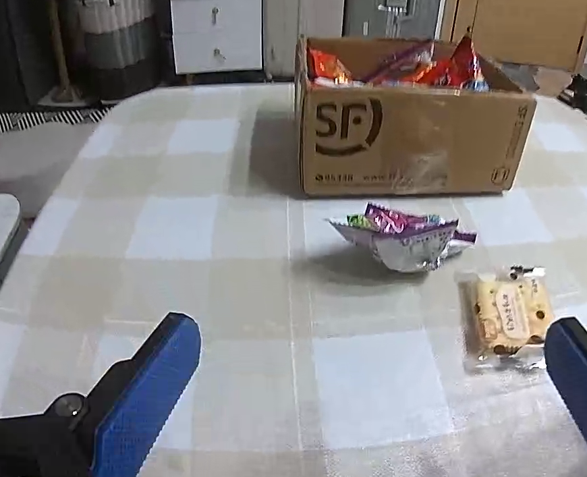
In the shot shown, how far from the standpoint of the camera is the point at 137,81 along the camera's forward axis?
6.211ft

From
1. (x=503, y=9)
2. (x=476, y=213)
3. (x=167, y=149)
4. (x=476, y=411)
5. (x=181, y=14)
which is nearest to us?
(x=476, y=411)

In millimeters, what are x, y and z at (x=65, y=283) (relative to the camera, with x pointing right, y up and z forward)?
(-205, -44, 331)

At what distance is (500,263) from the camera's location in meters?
0.338

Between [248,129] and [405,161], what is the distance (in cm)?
22.6

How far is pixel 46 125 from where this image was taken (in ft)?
5.420

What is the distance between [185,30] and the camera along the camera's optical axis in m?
1.695

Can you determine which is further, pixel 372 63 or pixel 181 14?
pixel 181 14

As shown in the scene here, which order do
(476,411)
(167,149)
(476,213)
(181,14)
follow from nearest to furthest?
(476,411)
(476,213)
(167,149)
(181,14)

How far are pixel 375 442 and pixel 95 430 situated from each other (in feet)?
0.676

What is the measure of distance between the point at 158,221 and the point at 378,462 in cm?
28.5

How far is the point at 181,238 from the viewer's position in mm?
371

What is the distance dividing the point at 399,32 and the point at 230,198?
5.051 ft

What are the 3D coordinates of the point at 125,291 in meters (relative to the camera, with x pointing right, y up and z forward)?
(-0.142, -0.045, 0.326)

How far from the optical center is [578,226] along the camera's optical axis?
0.367 metres

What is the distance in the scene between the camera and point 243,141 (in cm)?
49.2

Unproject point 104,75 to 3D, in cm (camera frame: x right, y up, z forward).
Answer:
(-98.2, 77.3, 182.5)

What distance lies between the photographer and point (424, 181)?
388mm

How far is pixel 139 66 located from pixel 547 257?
2.015 metres

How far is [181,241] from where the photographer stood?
1.208 ft

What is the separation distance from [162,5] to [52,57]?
77.9 cm

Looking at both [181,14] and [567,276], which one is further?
[181,14]

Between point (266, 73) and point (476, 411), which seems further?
point (266, 73)
